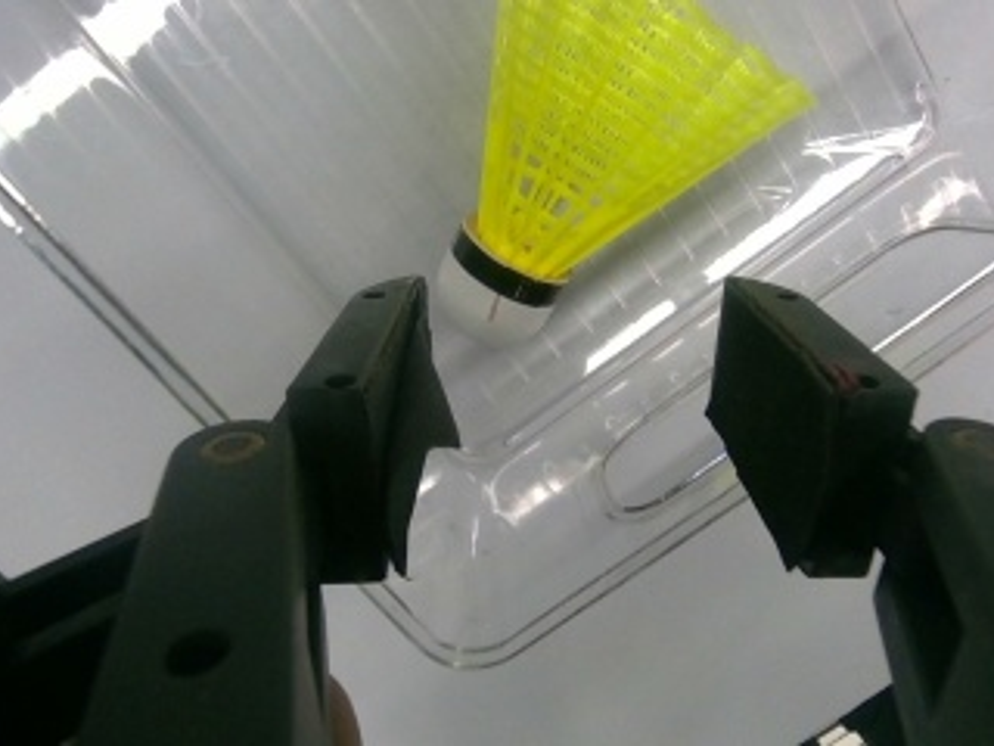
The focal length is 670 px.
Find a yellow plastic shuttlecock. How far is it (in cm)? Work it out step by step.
Position in the image: (635, 97)
Endpoints: (495, 38), (641, 216)
Apparent size = √((641 - 495)² + (216 - 38)²) = 230 px
Real size ≈ 4.3 cm
Distance from the camera = focal length × real size / apparent size = 670 × 4.3 / 230 = 12.5 cm
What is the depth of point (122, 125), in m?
0.150
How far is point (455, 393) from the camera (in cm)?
17.6
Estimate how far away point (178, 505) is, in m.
0.066
